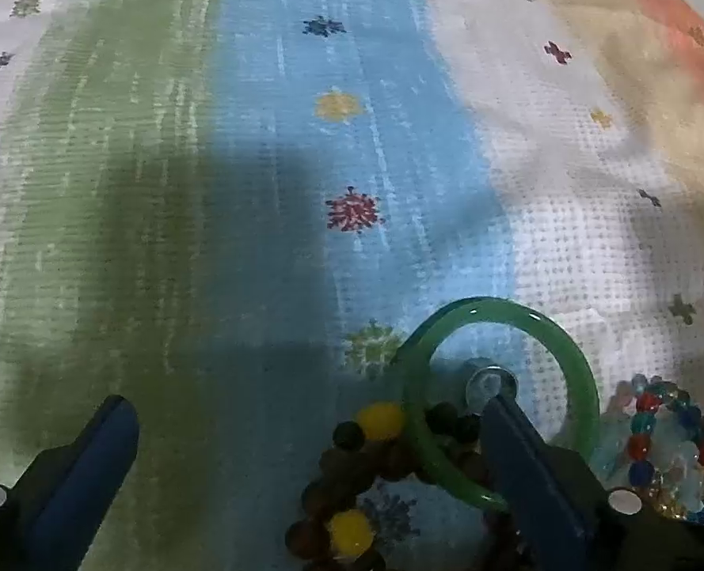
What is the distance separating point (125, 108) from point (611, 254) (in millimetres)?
224

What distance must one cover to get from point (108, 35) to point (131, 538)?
0.242 m

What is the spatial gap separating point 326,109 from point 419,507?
0.165 meters

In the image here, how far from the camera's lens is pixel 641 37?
273 millimetres

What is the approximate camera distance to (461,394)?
0.160 m

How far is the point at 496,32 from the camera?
24.7 centimetres

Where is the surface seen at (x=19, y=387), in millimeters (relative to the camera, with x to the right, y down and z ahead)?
(-116, 37, 139)

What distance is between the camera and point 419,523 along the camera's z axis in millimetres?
143

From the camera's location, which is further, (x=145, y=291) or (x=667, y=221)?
(x=667, y=221)

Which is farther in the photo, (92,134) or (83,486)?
(92,134)

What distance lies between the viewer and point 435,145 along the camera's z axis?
202 mm

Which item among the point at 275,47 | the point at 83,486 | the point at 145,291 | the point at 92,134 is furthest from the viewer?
the point at 275,47

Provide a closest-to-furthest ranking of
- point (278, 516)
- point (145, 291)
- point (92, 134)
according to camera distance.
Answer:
point (278, 516) < point (145, 291) < point (92, 134)

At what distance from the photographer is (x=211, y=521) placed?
0.134 meters

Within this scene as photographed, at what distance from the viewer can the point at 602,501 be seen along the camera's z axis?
73 millimetres

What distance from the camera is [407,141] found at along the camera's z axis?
0.202 meters

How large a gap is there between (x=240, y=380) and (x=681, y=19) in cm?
44.7

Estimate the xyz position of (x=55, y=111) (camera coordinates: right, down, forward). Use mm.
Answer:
(-141, -83, 191)

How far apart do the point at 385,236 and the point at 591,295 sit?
87mm

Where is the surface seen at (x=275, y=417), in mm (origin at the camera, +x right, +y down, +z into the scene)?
(-24, 42, 150)

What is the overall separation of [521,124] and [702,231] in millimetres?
109

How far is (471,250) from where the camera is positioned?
0.591ft

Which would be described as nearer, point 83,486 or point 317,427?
point 83,486
